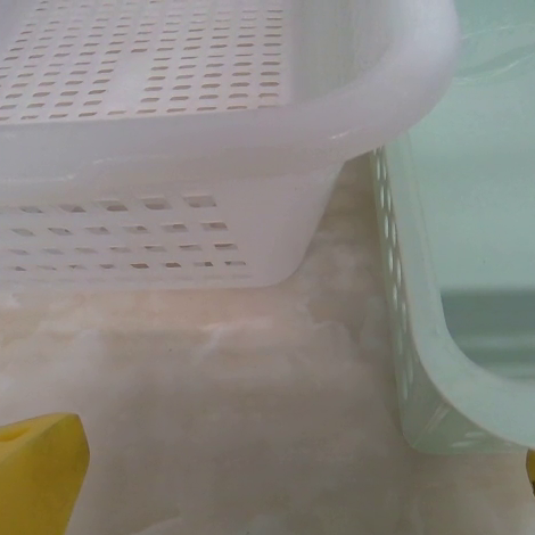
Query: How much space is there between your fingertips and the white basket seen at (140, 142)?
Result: Approx. 6.6 centimetres.
